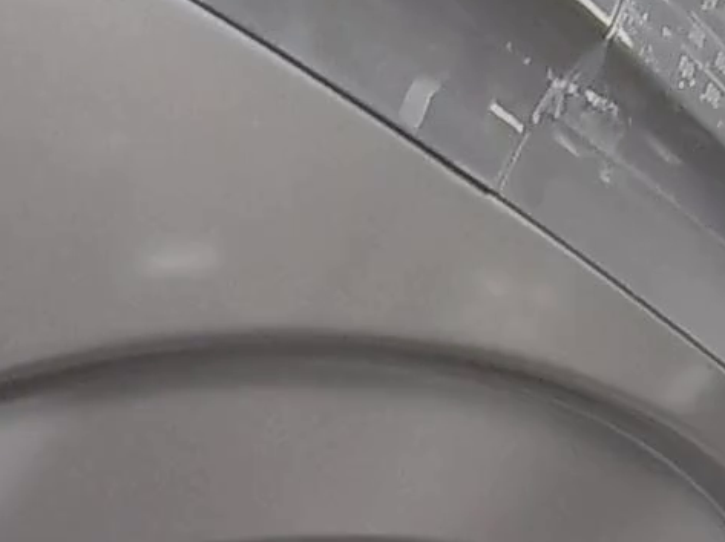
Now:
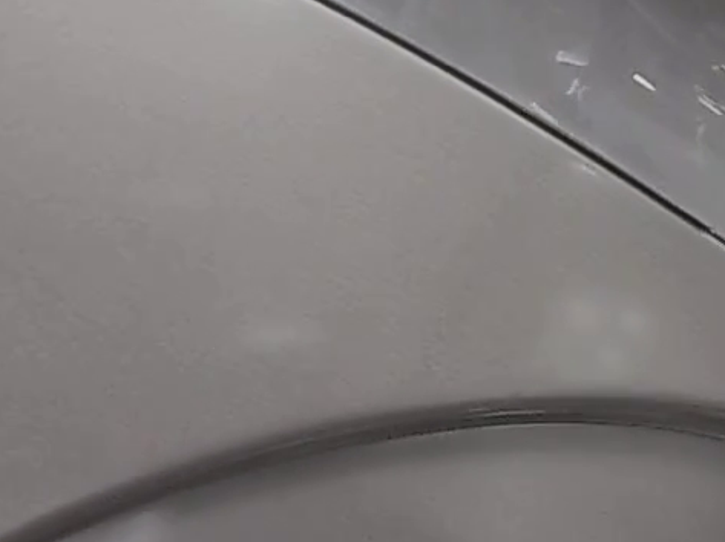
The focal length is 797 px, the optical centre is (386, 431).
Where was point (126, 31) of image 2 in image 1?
out of view
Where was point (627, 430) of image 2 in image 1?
[422, 373]
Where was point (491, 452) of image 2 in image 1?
[292, 382]
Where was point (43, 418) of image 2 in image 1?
out of view
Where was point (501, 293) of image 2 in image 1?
[297, 238]
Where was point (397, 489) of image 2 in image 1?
[205, 410]
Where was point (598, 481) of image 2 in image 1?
[395, 417]
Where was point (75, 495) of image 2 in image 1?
out of view
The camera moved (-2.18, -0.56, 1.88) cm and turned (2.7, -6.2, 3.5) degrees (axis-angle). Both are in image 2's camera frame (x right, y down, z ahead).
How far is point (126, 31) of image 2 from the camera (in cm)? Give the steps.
In image 1: out of view, so can't triangulate
Depth ≈ 10.5 cm
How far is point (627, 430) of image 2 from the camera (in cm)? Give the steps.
In image 1: (422, 373)
Lens distortion: small
With the camera's turn undone = (422, 373) rotated by (-2.7, 6.2, -3.5) degrees = (506, 405)
Parallax in x = 506 - 627 = -121 px
Pixels from centre = 506 - 386 = 120 px
Depth = (focal length · move right - pixels from centre · move ahead) / parallax = (797 · (-2.18) - 120 · 1.88) / (-121) = (-1737.46 - 225.6) / (-121) = -1963.06 / (-121) = 16.2 cm
